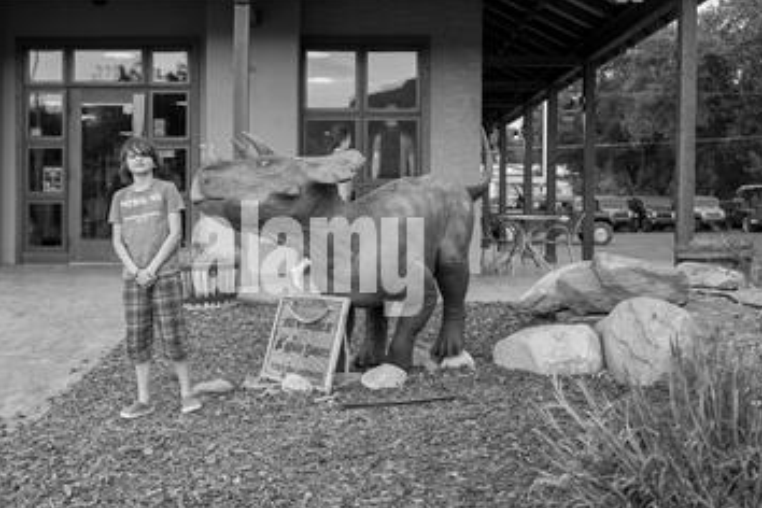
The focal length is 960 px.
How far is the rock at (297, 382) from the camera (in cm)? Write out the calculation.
Edges: (280, 384), (313, 385)
Actual span ≈ 20.9 cm
Span in pixels = √((313 - 280)² + (385 - 384)²) = 33 px
Distance from the camera = focal length × actual span / span in pixels = 960 × 20.9 / 33 = 608.0 cm
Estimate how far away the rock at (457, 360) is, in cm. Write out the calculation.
Edges: (439, 364), (475, 362)
Actual span ≈ 24.7 cm
Span in pixels = √((475 - 439)² + (364 - 362)²) = 36 px
Distance from the camera = focal length × actual span / span in pixels = 960 × 24.7 / 36 = 658.7 cm
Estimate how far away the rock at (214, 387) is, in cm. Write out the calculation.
Edges: (193, 387), (235, 386)
Actual span ≈ 26.5 cm
Span in pixels = √((235 - 193)² + (387 - 386)²) = 42 px
Distance from the camera = focal length × actual span / span in pixels = 960 × 26.5 / 42 = 605.7 cm
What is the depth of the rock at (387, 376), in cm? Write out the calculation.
Edges: (360, 379), (407, 374)
Actual span ≈ 30.2 cm
Span in pixels = √((407 - 360)² + (379 - 374)²) = 47 px
Distance from the camera = focal length × actual span / span in pixels = 960 × 30.2 / 47 = 616.9 cm
